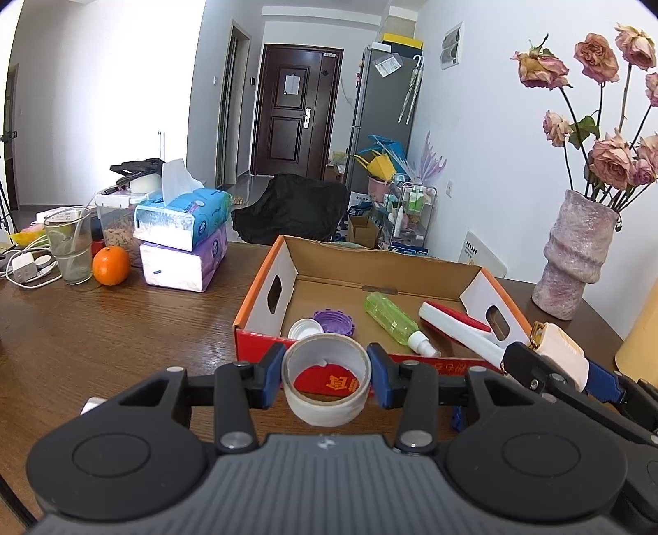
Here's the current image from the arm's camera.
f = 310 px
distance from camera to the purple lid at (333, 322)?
0.363 metres.
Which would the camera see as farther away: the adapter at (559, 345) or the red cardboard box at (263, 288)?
The red cardboard box.
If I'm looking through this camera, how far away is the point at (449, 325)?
0.326 metres.
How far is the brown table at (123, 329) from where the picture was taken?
0.314 metres.
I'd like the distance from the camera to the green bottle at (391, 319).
0.374 metres.
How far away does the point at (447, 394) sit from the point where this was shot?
0.093 metres.
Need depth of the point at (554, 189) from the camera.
0.804 metres.
